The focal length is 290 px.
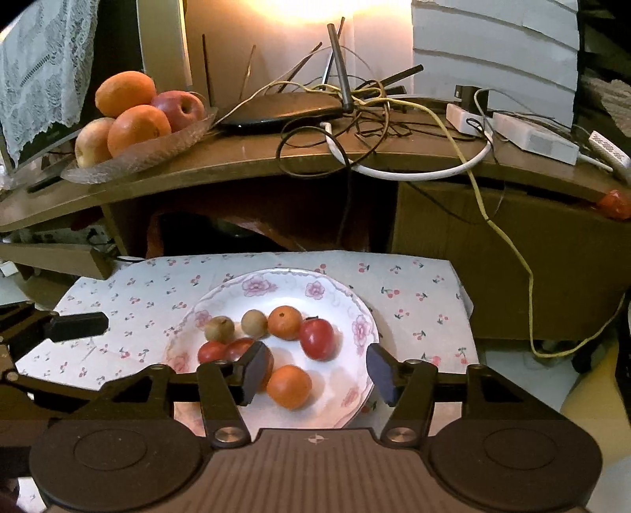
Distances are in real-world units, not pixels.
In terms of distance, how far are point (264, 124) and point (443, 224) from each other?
0.263 m

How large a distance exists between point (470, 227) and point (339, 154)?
163 mm

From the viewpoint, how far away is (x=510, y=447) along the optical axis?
44 mm

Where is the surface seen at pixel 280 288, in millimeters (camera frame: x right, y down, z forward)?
(-37, 10, 289)

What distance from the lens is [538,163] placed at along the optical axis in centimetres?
26.7

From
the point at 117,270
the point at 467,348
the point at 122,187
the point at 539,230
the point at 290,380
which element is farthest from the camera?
the point at 117,270

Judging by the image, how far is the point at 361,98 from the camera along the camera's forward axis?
1.238ft

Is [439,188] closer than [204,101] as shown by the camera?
Yes

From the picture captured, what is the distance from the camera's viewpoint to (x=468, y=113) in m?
0.325

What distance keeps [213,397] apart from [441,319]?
242mm

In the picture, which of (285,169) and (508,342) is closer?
(285,169)

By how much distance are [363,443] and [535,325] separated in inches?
16.56

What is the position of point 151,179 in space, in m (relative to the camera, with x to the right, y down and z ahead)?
(-0.194, -0.115, 0.287)

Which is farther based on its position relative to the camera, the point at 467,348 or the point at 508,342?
the point at 508,342

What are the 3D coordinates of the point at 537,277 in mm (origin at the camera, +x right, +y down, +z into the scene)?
(281, 0, 298)

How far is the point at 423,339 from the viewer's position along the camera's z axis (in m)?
0.250

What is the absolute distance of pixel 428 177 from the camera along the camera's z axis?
0.249 m

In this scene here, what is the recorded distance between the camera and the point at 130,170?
0.285 metres

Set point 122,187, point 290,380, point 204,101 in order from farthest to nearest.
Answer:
1. point 204,101
2. point 122,187
3. point 290,380

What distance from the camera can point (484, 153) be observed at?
251 millimetres

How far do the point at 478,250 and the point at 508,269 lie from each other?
0.053 m

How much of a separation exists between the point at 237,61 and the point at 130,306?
0.552m

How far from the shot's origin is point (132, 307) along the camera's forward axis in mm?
319
